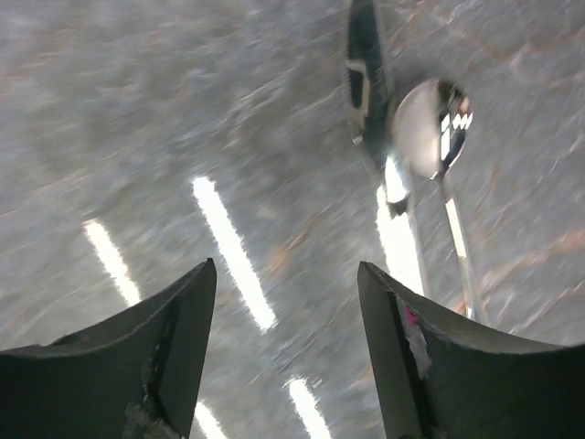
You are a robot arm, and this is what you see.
[INFO] camera-to-spoon @ (430, 128) distance: 7.0 inches.
[INFO] estimated depth of the surface at (249, 221): 8.1 inches.
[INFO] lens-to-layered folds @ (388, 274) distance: Can't see any layered folds.
